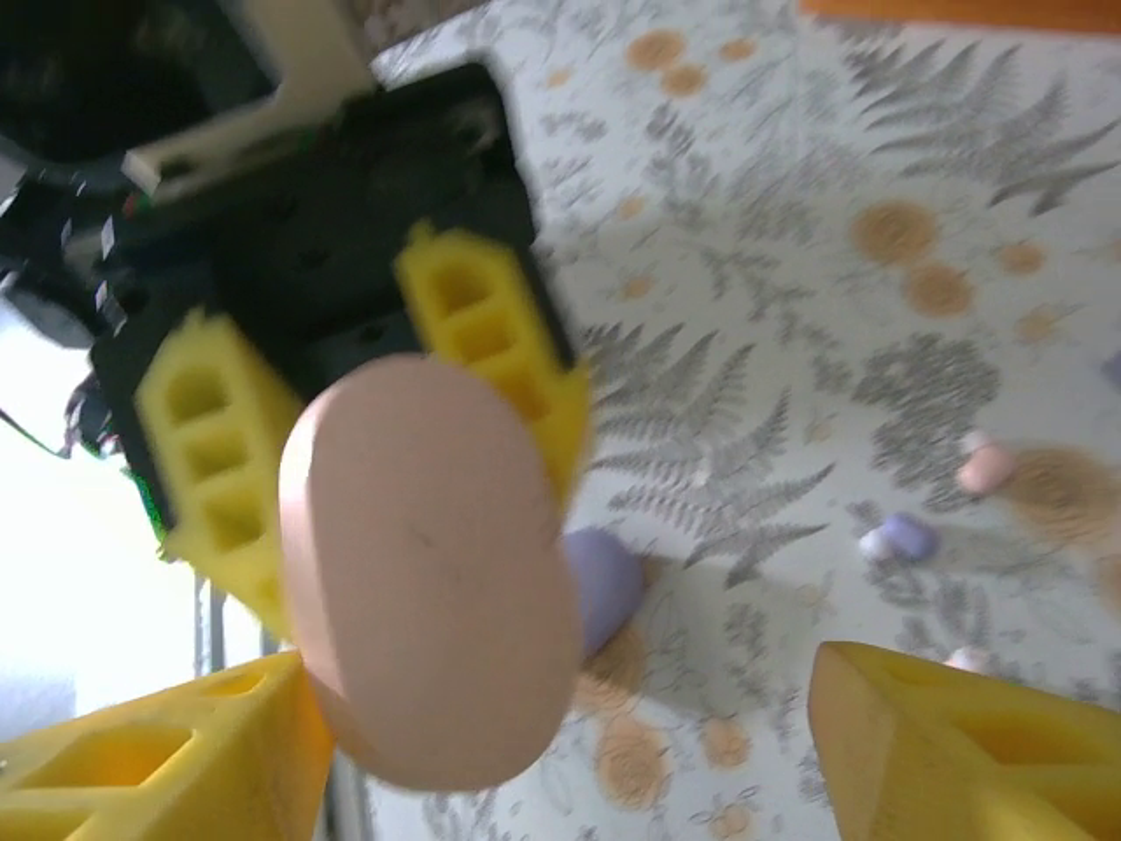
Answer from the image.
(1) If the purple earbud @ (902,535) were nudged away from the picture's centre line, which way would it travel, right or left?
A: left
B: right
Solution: B
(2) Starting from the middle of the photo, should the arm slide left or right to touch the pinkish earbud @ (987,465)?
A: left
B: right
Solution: B
